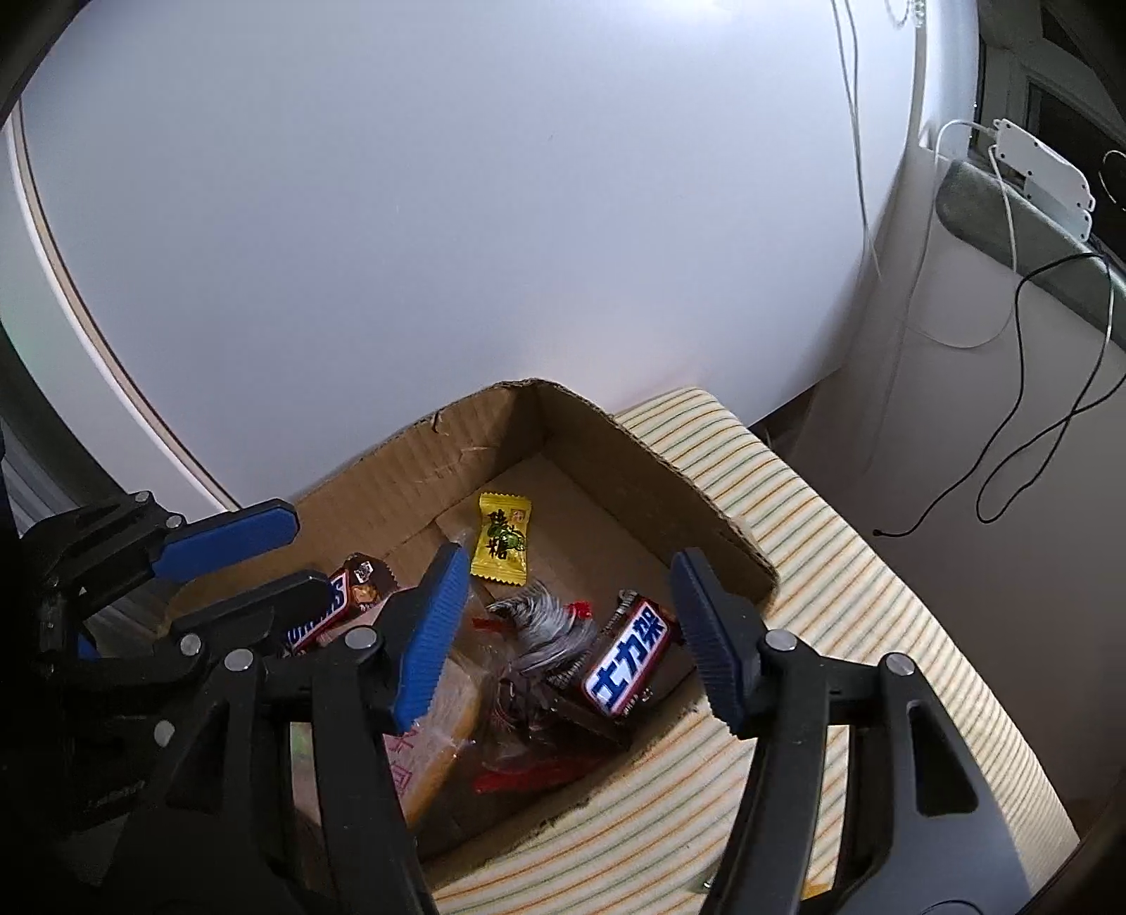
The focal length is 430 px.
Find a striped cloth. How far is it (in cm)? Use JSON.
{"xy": [808, 563], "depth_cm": 20.4}
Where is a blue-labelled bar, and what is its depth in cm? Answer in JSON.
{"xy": [629, 666], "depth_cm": 14.8}
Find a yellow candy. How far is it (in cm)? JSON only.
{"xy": [502, 538], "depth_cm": 21.5}
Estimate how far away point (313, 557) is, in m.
0.20
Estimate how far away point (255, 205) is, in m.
0.11
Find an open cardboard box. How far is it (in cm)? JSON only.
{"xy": [450, 458], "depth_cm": 22.8}
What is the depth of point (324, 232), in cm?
13.2
